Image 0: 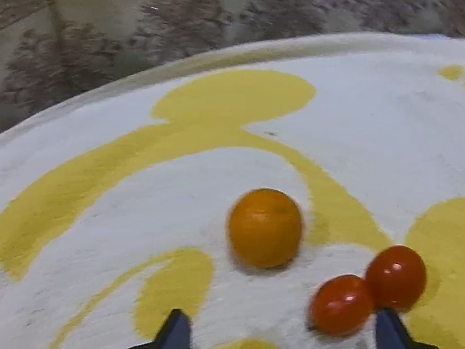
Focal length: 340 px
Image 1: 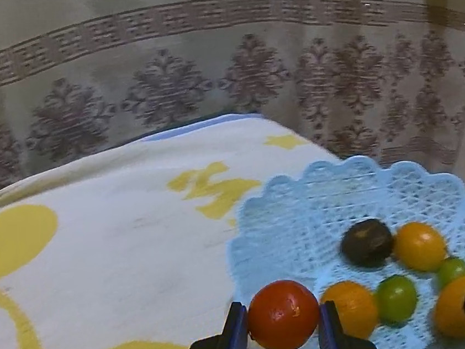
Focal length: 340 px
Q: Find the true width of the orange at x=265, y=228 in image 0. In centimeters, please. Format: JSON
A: {"value_cm": 3.7}
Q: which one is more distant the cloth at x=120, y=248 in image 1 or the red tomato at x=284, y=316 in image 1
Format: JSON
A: {"value": "cloth"}
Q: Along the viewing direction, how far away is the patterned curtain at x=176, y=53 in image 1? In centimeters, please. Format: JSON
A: {"value_cm": 44.9}
